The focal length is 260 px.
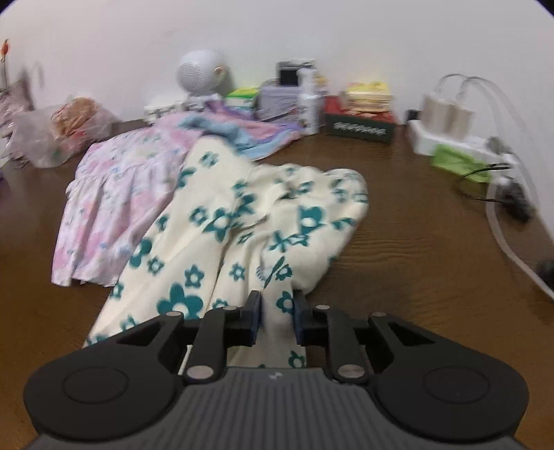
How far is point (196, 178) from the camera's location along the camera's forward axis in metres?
0.198

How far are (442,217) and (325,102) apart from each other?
0.234 m

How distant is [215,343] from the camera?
6.8 cm

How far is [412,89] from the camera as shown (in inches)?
13.06

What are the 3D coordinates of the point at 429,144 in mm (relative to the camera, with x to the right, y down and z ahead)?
(203, -126, 292)

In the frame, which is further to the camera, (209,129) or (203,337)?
(209,129)

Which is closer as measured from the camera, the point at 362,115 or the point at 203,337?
the point at 203,337

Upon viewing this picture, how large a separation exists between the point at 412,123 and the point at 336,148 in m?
0.137

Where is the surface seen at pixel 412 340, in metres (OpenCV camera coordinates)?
(0.042, 0.033, 0.070)

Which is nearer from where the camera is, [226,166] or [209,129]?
[226,166]

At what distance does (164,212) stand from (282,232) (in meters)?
0.094

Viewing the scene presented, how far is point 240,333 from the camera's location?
91mm

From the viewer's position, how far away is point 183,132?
0.245 meters

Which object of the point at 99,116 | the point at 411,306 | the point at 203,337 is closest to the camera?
the point at 203,337

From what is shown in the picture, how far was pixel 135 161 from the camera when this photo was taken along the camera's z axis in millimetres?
213

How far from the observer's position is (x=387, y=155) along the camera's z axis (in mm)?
308

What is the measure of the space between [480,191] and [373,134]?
0.552ft

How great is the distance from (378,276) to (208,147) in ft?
0.587

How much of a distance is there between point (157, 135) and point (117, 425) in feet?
0.920

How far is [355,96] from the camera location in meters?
0.324

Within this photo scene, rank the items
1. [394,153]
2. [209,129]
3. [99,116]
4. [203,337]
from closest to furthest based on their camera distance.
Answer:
[203,337] → [209,129] → [394,153] → [99,116]

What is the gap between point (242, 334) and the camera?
3.60 inches

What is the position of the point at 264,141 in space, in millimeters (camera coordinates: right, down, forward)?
(-21, -121, 314)
